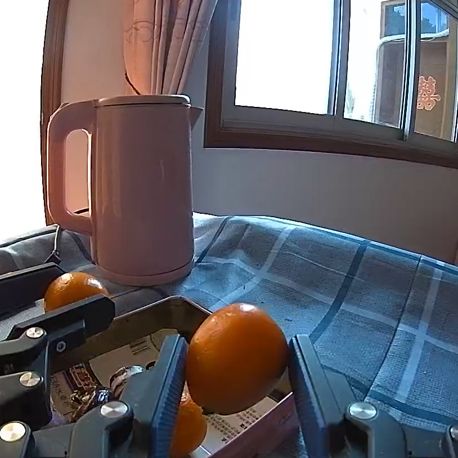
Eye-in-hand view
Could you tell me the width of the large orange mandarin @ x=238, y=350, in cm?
~3.9 cm.

